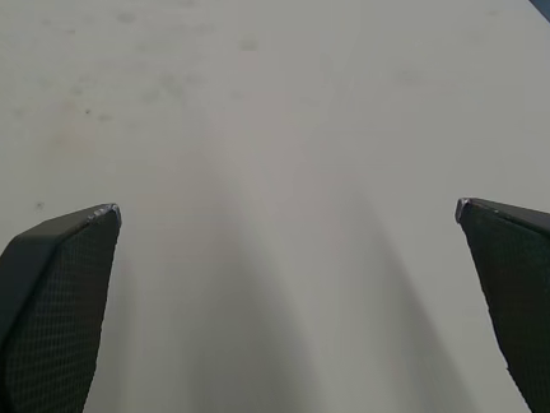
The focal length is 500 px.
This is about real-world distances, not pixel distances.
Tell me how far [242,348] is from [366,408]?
0.031 meters

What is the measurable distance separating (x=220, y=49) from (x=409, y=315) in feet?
0.373

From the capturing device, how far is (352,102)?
0.172 meters

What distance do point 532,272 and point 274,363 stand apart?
2.47 inches

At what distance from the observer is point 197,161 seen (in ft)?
0.504

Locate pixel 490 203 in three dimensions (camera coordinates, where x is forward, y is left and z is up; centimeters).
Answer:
(10.1, -4.2, 0.1)

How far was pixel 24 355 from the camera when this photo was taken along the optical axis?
0.060 m

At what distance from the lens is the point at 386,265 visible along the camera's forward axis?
13.8 cm

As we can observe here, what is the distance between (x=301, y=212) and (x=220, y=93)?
5.4 centimetres

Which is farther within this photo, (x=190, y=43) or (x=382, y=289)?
(x=190, y=43)

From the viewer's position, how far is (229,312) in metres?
0.127

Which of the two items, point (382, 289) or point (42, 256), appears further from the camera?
point (382, 289)

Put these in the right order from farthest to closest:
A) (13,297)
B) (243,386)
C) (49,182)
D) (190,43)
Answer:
(190,43)
(49,182)
(243,386)
(13,297)

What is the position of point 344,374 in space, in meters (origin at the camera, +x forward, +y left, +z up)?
(0.122, -0.016, -0.039)

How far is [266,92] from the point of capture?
172 millimetres

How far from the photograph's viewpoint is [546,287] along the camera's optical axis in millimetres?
78

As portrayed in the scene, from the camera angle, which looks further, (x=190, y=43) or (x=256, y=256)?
(x=190, y=43)

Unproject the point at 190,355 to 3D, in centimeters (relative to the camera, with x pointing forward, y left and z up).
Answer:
(12.0, 2.0, -3.5)

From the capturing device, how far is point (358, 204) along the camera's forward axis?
0.148 m

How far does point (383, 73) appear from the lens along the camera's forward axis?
0.182 m

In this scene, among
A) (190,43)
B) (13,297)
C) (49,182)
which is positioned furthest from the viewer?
(190,43)

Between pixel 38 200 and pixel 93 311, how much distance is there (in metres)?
0.069
